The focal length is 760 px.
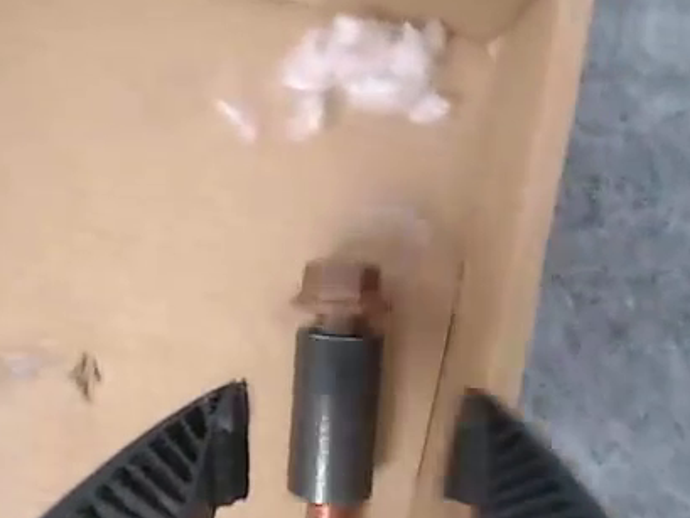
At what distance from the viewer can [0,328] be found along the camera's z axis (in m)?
0.189

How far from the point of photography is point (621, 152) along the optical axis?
186mm

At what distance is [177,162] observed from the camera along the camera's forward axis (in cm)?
19.4

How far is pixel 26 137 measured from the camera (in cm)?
19.5

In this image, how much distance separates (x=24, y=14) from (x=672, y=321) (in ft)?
0.587

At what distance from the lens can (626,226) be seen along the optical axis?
184mm

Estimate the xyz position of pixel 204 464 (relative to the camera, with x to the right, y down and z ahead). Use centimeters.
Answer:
(-2.1, 3.0, 11.0)

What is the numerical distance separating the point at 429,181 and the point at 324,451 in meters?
0.072

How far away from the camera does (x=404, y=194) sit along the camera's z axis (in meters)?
0.193

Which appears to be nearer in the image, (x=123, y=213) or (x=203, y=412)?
(x=203, y=412)

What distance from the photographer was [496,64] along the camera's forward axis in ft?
0.640

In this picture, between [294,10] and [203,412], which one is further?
[294,10]

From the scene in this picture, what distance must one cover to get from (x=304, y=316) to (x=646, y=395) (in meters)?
0.083

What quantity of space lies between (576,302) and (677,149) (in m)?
0.045

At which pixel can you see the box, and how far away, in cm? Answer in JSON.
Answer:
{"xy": [107, 184], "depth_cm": 19.3}

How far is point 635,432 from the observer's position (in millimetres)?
178

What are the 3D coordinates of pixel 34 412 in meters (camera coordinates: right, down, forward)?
(-0.077, 0.038, 0.186)
